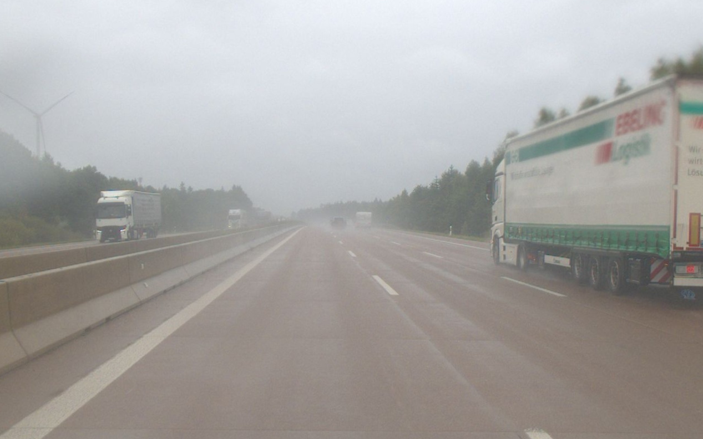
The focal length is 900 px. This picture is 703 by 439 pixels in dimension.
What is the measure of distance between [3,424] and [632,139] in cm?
1435

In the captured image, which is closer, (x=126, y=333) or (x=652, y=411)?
(x=652, y=411)

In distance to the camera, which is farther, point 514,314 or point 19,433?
point 514,314

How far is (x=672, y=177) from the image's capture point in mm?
15071

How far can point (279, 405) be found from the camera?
7.49 m

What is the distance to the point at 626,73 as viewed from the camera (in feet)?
48.9

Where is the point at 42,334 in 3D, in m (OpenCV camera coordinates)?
(-3.44, 1.22, 9.94)

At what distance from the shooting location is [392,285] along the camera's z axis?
2072 centimetres

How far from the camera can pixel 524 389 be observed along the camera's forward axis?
8.33 m

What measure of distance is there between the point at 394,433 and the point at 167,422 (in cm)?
175

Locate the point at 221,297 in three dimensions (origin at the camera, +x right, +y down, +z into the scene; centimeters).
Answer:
(-249, 143, 1715)

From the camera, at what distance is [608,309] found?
15695 millimetres

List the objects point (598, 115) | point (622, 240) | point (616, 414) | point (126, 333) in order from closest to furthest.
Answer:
point (616, 414) < point (126, 333) < point (622, 240) < point (598, 115)

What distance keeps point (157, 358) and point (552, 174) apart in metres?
16.1

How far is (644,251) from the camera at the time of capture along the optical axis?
49.9 ft

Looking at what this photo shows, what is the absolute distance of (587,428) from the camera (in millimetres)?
6677

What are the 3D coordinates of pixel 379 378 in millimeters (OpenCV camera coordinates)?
(270, 1477, 8729)

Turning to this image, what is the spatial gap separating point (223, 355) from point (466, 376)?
282 centimetres

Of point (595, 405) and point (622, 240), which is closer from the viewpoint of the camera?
point (595, 405)

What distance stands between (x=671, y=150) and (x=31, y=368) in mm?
11024

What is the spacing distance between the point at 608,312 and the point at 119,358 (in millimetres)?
9238

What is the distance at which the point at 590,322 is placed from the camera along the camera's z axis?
1389cm

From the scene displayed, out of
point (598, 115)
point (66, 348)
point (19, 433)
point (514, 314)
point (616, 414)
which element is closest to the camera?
point (19, 433)
